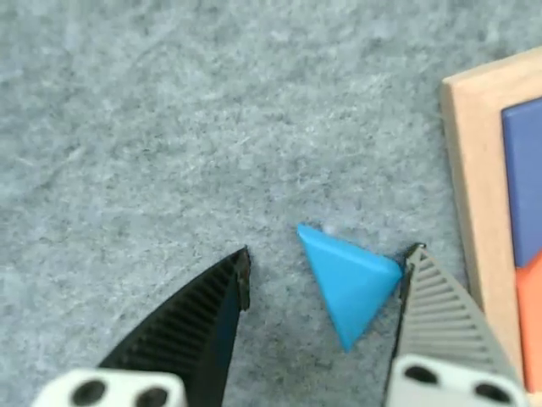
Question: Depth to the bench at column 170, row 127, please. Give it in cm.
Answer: around 10.5 cm

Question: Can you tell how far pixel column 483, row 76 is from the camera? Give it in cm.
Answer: around 9.0 cm

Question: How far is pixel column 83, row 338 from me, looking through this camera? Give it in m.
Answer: around 0.137 m

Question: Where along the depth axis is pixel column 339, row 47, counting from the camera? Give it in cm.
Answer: around 9.6 cm

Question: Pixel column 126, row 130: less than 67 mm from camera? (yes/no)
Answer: no

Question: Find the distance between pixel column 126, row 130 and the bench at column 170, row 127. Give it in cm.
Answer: around 1.2 cm

